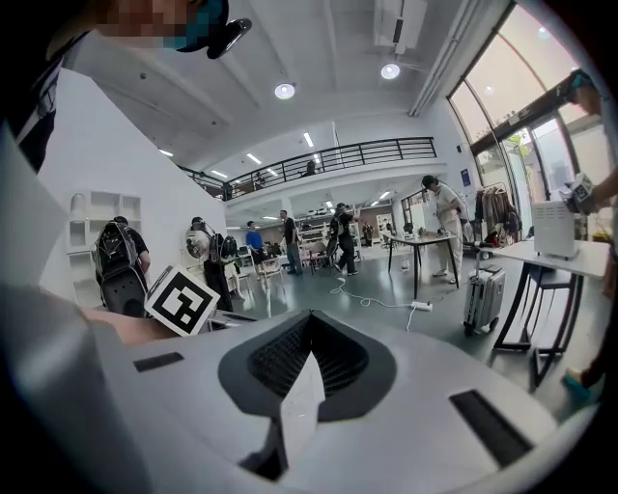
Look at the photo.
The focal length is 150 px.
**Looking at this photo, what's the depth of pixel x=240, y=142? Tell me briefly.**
About 16.4 ft from the camera.

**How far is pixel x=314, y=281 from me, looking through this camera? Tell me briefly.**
About 10.8 ft from the camera.

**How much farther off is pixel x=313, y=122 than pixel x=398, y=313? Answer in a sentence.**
The gap is 9.6 ft.

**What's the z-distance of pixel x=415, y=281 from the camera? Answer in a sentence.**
The camera is 5.3 ft from pixel x=415, y=281.

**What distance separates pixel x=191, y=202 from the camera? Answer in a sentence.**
That's 7.4 ft.

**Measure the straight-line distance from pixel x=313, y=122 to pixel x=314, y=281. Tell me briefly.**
Approximately 17.4 ft.

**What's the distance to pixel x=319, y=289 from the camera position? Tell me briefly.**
About 8.8 ft from the camera.

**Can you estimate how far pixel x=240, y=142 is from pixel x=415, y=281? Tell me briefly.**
approx 23.5 ft

